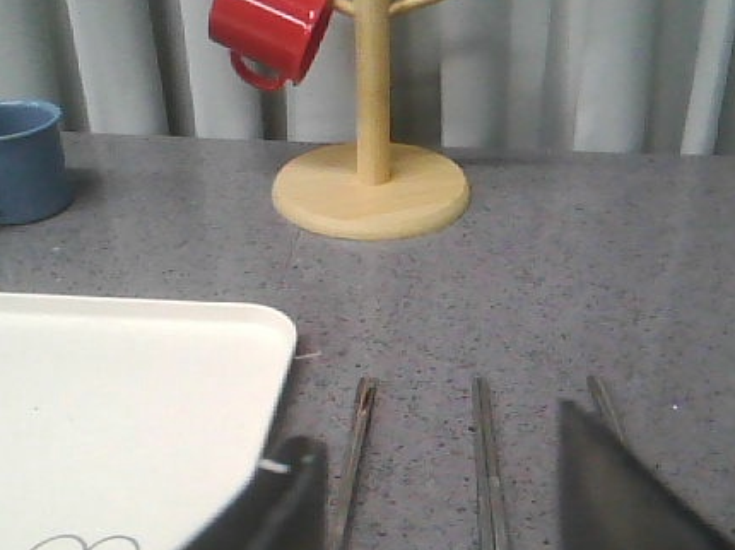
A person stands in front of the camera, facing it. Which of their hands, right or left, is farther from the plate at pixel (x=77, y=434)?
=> Left.
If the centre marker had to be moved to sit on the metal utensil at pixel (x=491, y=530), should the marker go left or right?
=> Right.
